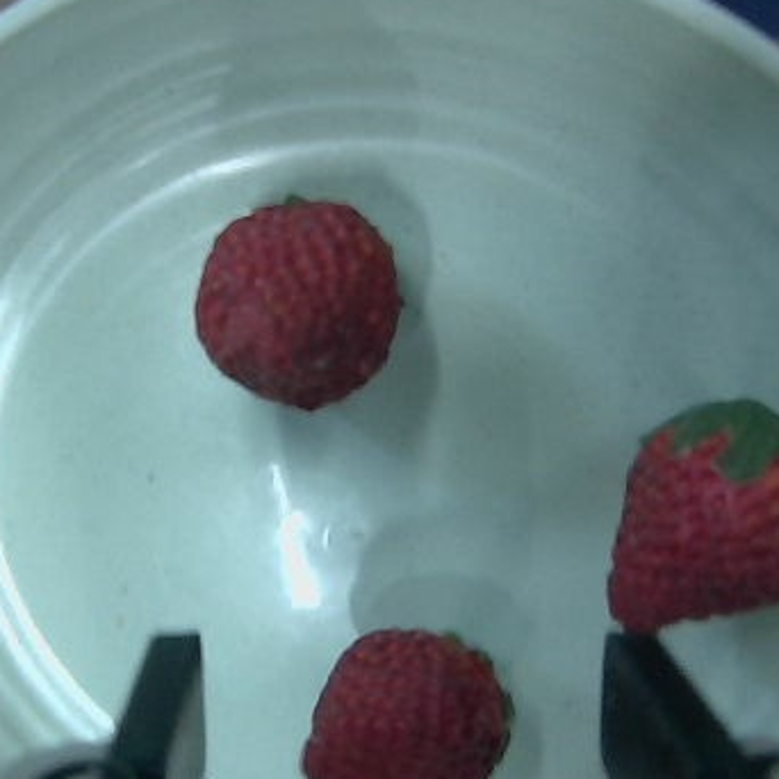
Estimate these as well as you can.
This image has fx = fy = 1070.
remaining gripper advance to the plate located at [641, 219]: 1.2 cm.
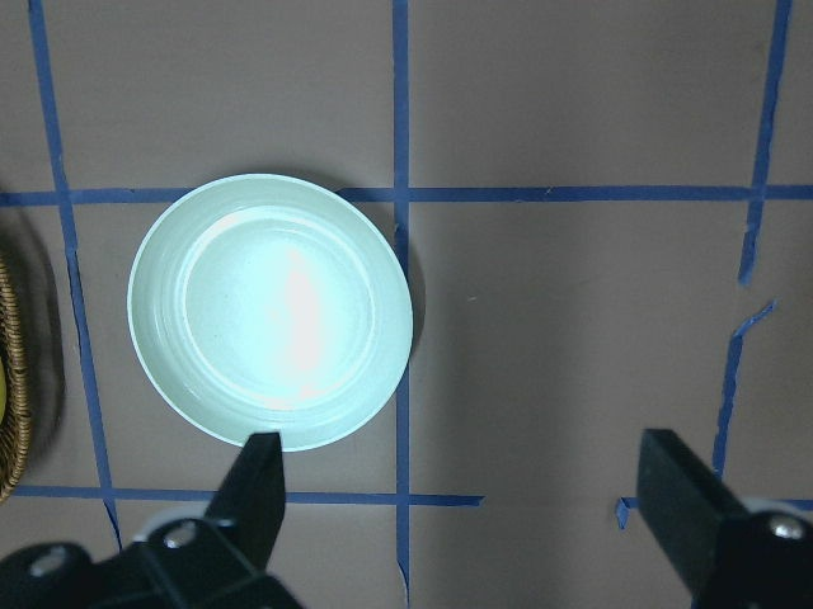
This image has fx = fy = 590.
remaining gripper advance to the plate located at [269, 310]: 26.3 cm.
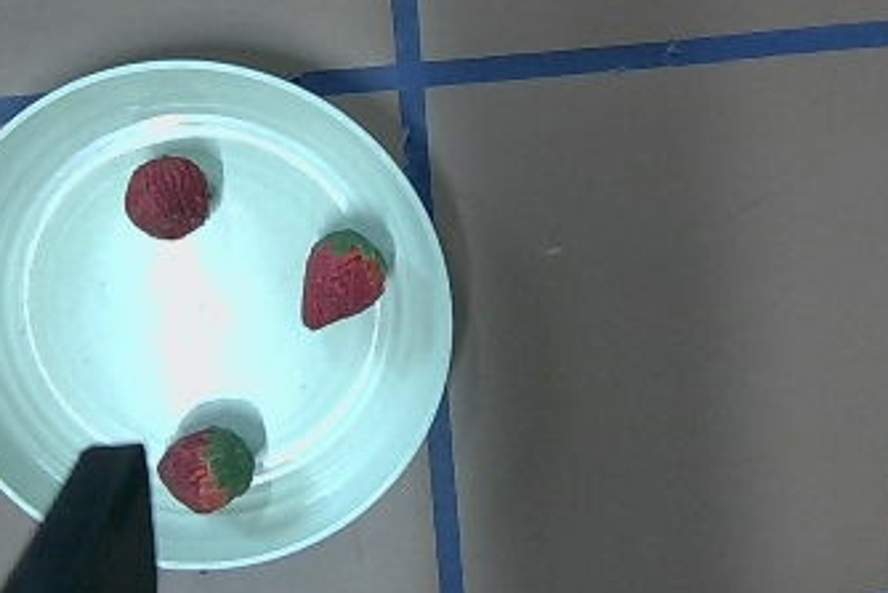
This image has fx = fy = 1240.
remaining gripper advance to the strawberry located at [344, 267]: 28.7 cm.
